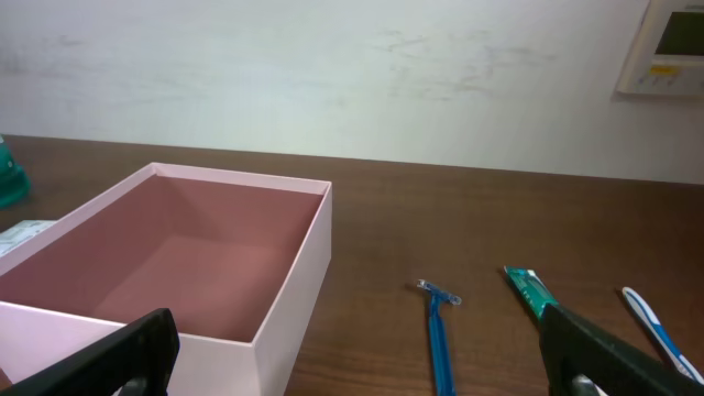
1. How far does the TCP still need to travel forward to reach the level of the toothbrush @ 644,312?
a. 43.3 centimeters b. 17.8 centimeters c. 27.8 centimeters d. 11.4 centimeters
b.
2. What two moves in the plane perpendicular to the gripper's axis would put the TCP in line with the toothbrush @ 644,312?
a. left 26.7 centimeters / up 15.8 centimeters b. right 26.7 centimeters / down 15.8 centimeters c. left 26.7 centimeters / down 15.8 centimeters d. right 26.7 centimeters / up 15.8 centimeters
b.
